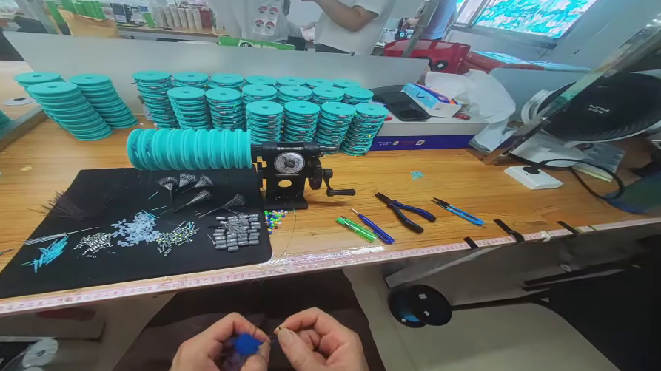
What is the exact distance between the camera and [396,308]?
110.5 centimetres

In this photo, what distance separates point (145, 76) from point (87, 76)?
13.8 centimetres

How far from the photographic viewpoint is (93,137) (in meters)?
0.484

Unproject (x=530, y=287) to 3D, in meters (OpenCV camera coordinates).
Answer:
(0.994, 0.674, 1.433)

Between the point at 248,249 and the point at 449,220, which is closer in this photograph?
the point at 248,249

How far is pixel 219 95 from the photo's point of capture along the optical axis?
46.9 cm

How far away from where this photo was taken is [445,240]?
0.486 m

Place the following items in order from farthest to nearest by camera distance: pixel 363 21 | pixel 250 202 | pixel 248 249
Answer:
pixel 363 21 > pixel 250 202 > pixel 248 249

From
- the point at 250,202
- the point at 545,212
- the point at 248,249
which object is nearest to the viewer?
the point at 248,249

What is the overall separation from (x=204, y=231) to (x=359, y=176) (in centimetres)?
37.5

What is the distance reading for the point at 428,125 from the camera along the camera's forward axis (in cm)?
66.2

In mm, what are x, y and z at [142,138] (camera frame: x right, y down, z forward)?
(-248, -82, 266)

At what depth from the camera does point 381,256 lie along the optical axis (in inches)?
16.70

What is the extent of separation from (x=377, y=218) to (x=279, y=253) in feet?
0.691

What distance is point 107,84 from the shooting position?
1.438ft

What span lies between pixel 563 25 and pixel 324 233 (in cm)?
272.8

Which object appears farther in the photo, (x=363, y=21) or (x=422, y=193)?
(x=363, y=21)

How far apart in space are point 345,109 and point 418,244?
1.310ft

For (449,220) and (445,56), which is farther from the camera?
(445,56)

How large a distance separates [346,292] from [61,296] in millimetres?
503

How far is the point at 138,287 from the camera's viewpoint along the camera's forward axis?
295mm

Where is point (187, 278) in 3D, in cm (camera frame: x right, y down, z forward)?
(-20.4, 17.5, 31.9)

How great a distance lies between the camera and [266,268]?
1.167ft
